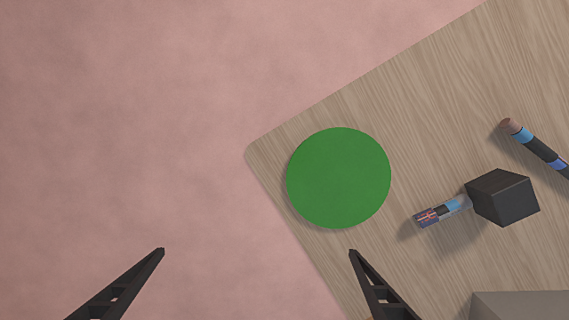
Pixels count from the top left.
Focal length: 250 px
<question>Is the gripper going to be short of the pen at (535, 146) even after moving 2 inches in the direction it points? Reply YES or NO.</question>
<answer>YES.</answer>
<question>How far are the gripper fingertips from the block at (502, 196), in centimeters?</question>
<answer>Something like 20.5 centimeters.</answer>
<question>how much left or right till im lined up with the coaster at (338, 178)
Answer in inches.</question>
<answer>Roughly 2.6 inches right for the coaster at (338, 178).</answer>
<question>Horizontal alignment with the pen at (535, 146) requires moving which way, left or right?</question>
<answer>The pen at (535, 146)? right.</answer>
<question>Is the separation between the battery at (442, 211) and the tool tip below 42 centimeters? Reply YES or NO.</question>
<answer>YES.</answer>
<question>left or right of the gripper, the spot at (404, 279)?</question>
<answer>right</answer>
